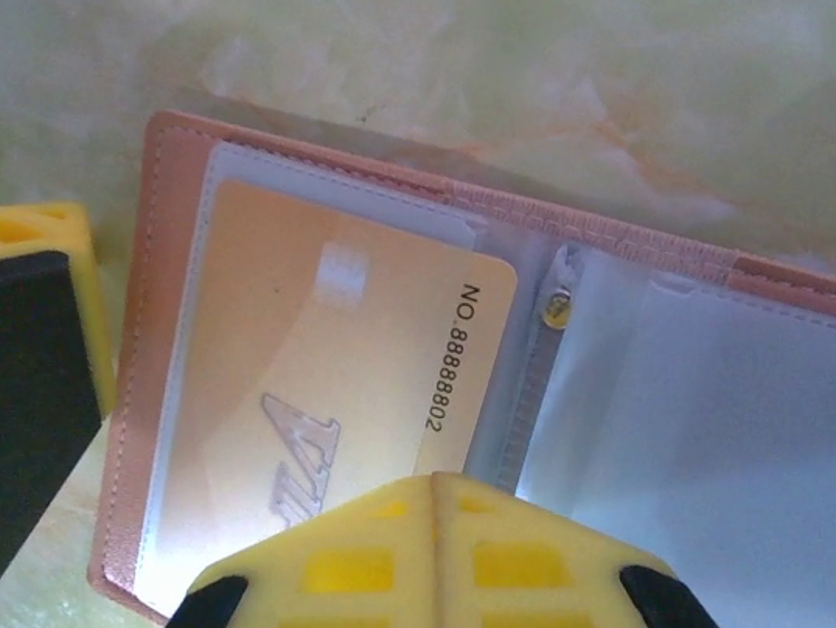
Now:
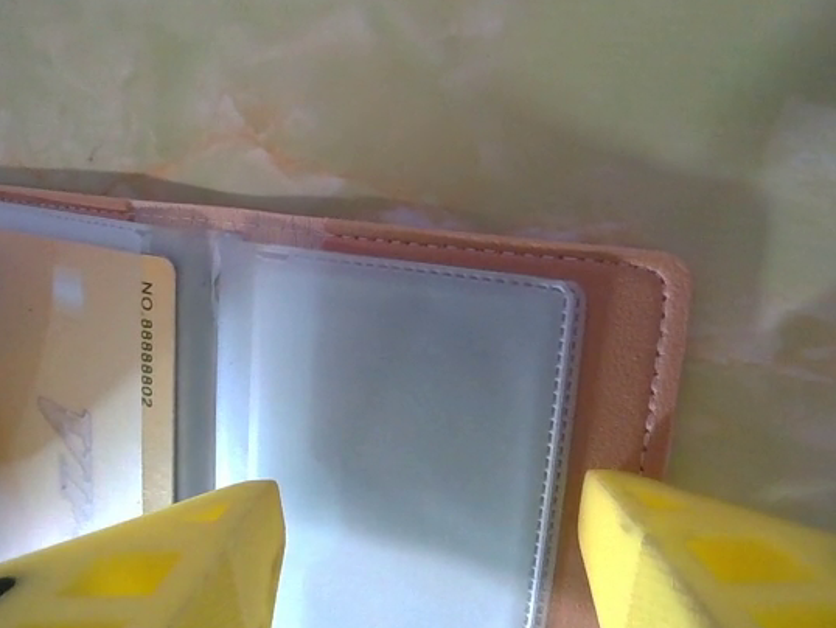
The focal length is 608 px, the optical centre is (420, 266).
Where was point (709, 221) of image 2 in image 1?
out of view
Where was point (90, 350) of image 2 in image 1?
[348, 353]
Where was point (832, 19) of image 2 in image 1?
out of view
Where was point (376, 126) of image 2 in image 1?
[796, 154]
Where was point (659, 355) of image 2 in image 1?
out of view
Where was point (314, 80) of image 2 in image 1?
[722, 83]
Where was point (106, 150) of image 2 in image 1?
[391, 112]
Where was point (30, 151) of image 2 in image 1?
[272, 94]
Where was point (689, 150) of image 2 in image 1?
out of view
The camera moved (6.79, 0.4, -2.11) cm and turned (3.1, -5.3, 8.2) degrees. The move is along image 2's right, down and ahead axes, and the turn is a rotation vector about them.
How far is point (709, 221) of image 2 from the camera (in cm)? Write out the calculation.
Same point in image 1: out of view, so can't triangulate
Depth by eye ≈ 8.7 cm
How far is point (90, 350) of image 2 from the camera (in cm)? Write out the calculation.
Same point in image 1: (348, 353)
Lens distortion: small
Corrected for the turn = (348, 353) rotated by (-3.1, 5.3, -8.2) degrees = (419, 392)
Disparity in x = 419 - 90 = 329 px
Pixels from centre = 419 - 420 = -1 px
Depth = (focal length · move right - pixels from centre · move ahead) / disparity = (608 · 6.79 - (-1) · (-2.11)) / 329 = (4128.32 - 2.11) / 329 = 4126.21 / 329 = 12.5 cm
